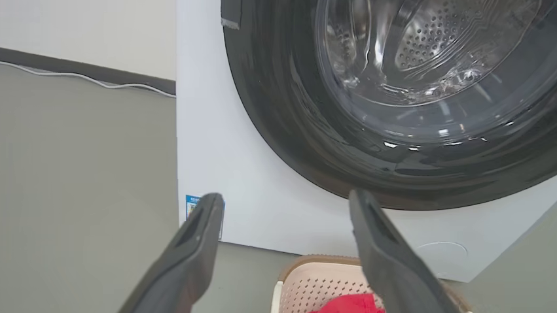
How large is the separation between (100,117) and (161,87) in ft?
0.713

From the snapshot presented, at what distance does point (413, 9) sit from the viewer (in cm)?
35.1

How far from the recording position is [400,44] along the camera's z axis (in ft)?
1.238

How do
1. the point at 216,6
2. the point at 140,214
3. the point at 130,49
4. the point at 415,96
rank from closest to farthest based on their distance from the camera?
the point at 216,6 → the point at 415,96 → the point at 140,214 → the point at 130,49

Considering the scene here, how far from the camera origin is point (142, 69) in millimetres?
1038

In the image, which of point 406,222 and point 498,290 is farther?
point 498,290

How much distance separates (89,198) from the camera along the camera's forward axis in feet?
2.163

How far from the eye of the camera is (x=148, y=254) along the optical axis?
1.919 ft

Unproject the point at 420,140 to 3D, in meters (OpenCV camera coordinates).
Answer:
(0.190, -0.021, 0.421)

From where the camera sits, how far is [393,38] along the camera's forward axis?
1.224 feet

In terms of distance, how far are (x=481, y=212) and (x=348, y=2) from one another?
409 mm

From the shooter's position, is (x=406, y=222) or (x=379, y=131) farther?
(x=406, y=222)

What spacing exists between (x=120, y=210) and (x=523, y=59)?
709 millimetres

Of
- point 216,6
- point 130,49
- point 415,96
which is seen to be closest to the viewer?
point 216,6

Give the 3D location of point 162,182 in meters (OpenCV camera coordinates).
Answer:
(-0.258, 0.058, 0.718)

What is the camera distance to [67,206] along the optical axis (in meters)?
0.636

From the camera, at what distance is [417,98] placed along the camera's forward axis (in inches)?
16.20

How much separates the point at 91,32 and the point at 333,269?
0.986m

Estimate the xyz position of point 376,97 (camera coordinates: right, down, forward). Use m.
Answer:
(0.127, -0.077, 0.412)

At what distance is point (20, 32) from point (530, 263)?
5.137 feet

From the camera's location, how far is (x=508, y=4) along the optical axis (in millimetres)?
334

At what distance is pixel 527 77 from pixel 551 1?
0.085m

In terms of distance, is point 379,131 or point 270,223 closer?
point 379,131
